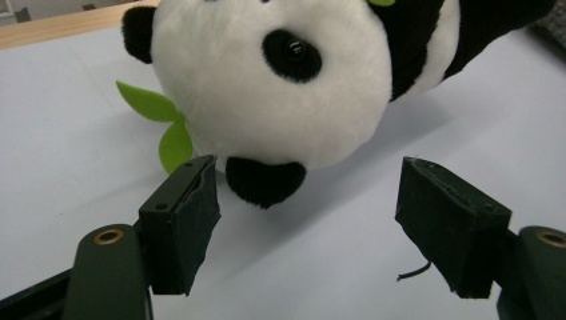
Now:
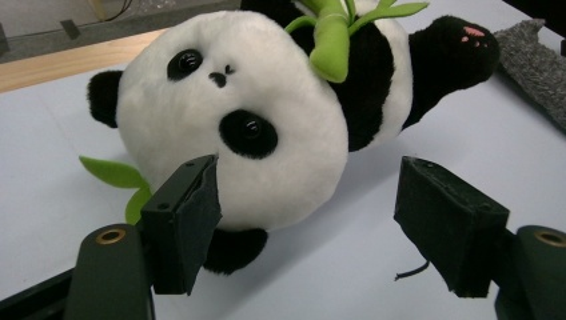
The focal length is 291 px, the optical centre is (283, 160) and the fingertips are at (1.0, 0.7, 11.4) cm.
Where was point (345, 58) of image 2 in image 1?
out of view
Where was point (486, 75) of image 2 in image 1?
[547, 8]
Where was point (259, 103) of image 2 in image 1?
[304, 21]
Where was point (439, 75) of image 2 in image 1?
[490, 12]
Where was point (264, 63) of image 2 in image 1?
out of view
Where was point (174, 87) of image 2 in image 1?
[215, 4]
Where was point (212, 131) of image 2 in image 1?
[255, 47]
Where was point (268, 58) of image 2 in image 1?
out of view
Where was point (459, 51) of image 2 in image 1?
out of view
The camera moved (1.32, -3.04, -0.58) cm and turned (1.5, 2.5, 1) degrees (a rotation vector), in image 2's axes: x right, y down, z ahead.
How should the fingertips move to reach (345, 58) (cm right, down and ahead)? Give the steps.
Same point in image 1: out of view, so can't triangulate
Depth: about 13.9 cm
Right of the camera = (x - centre x) * depth / focal length = (345 - 283) * 13.9 / 291 = 3.0 cm
Down from the camera = (y - centre y) * depth / focal length = (58 - 160) * 13.9 / 291 = -4.9 cm
From the fingertips = (right, down, depth) - fingertips = (3.0, -4.9, 13.9) - (1.0, 0.7, 11.4) = (2.0, -5.6, 2.5) cm
If I closed now, would that point be between the fingertips? no
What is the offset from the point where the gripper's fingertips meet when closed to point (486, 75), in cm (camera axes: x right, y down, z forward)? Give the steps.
Same point in image 1: (547, 8)
Lens distortion: small
Corrected for the turn = (547, 8) rotated by (-1.5, -2.5, -1) degrees = (519, 19)
Disparity in y = 19 - 75 = -56 px
Pixels from centre = 19 - 160 = -141 px
Depth = (focal length * move down - pixels from centre * move ahead) / disparity = (291 * (-3.04) - (-141) * (-0.58)) / (-56) = (-884.64 - 81.78) / (-56) = -966.42 / (-56) = 17.3 cm
Right of the camera = (x - centre x) * depth / focal length = (486 - 283) * 17.3 / 291 = 12.1 cm
Down from the camera = (y - centre y) * depth / focal length = (75 - 160) * 17.3 / 291 = -5.1 cm
From the fingertips = (right, down, depth) - fingertips = (12.1, -5.1, 17.3) - (1.0, 0.7, 11.4) = (11.1, -5.8, 5.9) cm
If I closed now, would that point be between the fingertips? no
